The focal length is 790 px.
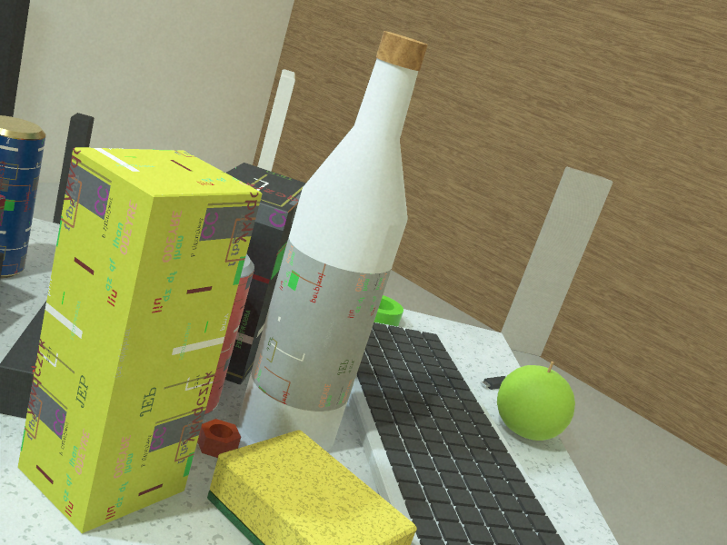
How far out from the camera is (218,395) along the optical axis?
0.59m

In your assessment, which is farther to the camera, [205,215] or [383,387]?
[383,387]

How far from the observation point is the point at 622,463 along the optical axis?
2.71 m

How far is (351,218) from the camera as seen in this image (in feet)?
1.68

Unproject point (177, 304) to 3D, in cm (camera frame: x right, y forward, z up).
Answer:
(-10.0, 42.2, -1.7)

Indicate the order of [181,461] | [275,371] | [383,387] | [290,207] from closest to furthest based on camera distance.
[181,461] → [275,371] → [290,207] → [383,387]

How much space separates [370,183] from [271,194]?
0.14m

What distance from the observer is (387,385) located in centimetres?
68.4

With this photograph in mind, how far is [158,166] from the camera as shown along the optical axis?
423mm

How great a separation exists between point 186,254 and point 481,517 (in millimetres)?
281

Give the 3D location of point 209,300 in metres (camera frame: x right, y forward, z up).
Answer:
(-0.086, 0.441, -0.015)

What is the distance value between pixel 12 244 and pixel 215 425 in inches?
10.61

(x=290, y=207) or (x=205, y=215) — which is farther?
(x=290, y=207)

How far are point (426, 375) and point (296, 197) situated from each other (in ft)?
0.69

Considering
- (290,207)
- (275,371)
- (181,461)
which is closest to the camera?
(181,461)

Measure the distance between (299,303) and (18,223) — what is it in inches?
11.70

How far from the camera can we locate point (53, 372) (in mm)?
444

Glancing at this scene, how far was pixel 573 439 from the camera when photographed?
2.77 meters

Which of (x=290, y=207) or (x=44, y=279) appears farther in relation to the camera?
(x=44, y=279)

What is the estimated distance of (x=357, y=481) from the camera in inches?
19.99

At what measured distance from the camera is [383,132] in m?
0.52

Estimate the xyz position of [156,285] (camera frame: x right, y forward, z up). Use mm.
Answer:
(-106, 404, -7)

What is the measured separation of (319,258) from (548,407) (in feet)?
0.88
